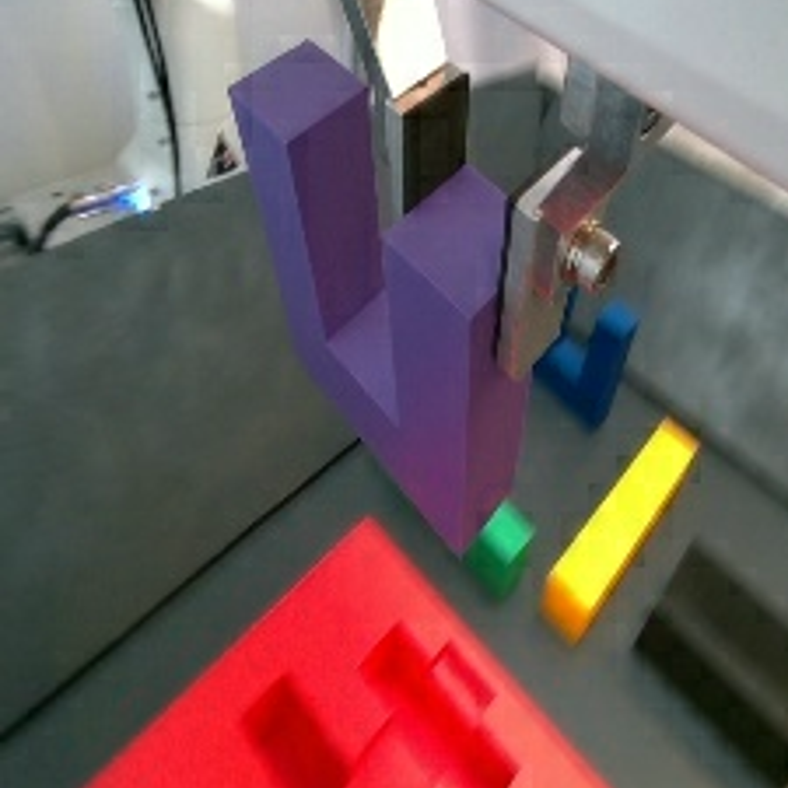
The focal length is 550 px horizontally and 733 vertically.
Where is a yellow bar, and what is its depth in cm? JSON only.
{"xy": [583, 579], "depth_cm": 42.8}
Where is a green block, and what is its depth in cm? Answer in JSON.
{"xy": [499, 555], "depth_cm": 42.7}
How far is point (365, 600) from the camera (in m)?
0.377
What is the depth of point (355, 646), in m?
0.358
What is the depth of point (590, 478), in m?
0.541
